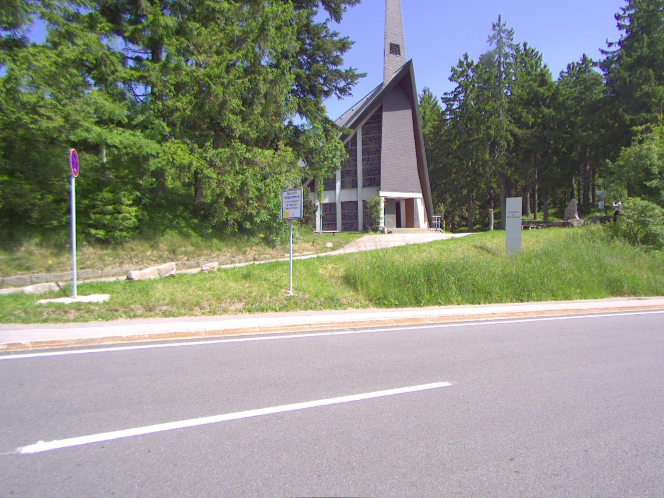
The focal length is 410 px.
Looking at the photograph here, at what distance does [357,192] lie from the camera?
34901 mm

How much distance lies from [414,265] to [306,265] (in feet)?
11.4

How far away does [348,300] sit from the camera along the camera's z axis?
11256mm

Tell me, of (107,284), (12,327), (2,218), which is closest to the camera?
(12,327)

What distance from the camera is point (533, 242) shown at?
686 inches

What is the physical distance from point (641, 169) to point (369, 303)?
2407cm

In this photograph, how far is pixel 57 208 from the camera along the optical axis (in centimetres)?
1523

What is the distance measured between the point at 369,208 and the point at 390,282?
20137 millimetres

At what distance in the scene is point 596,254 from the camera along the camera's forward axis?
59.3 feet

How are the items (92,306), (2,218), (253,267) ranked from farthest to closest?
(2,218), (253,267), (92,306)

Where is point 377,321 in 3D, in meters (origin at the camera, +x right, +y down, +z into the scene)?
(0.98, 1.50, 8.70)

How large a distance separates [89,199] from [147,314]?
8061 mm

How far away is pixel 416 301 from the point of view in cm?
1211

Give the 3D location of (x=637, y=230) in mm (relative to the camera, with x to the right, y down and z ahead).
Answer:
(16006, -927, 21414)

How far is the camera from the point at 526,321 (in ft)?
30.4

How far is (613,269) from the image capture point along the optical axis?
55.6 ft

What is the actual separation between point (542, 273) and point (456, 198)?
3519cm

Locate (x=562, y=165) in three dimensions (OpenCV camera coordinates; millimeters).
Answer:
(23882, -8284, 42452)

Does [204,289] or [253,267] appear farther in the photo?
[253,267]

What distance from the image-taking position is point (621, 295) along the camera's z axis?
50.2ft

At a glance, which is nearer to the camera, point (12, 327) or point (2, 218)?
point (12, 327)

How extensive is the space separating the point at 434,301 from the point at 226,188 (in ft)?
28.8

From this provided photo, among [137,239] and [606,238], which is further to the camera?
[606,238]
